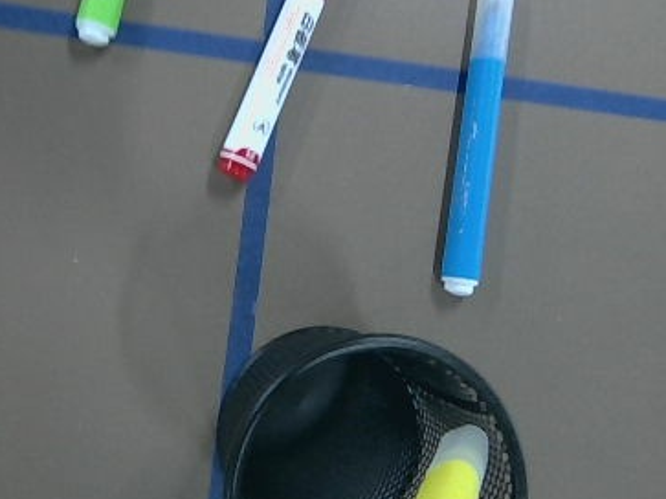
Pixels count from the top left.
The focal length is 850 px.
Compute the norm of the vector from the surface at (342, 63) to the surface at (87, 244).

About 5.0 inches.

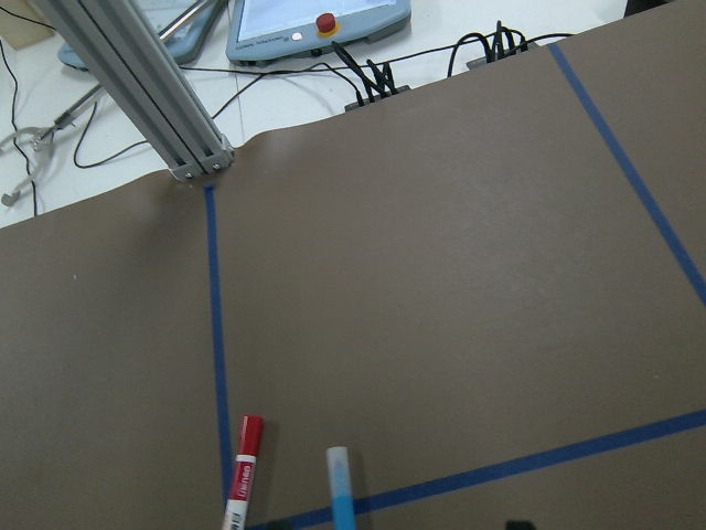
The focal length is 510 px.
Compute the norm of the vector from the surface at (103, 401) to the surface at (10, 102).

About 29.9 inches.

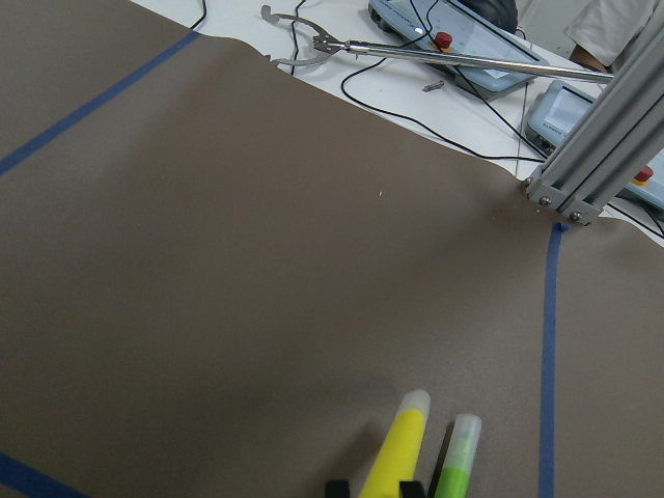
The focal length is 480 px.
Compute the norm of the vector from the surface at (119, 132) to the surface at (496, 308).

About 12.4 inches.

